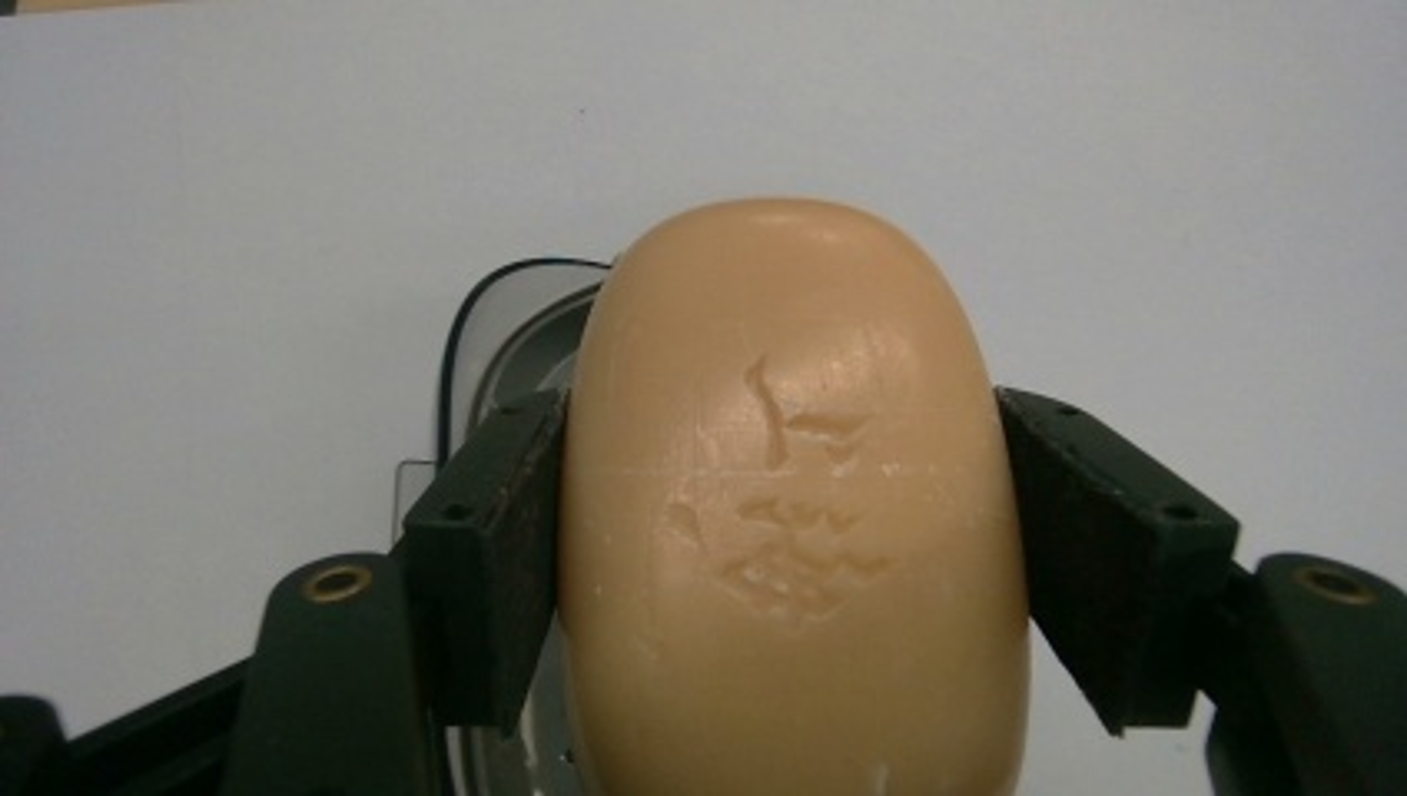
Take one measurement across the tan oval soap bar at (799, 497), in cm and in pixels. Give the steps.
Physical size ≈ 5.2 cm
Edges: (565, 497), (1010, 497)
Apparent size = 1010 - 565 = 445 px
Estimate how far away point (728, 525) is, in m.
0.077
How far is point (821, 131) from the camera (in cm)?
25.6
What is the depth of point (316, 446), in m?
0.182
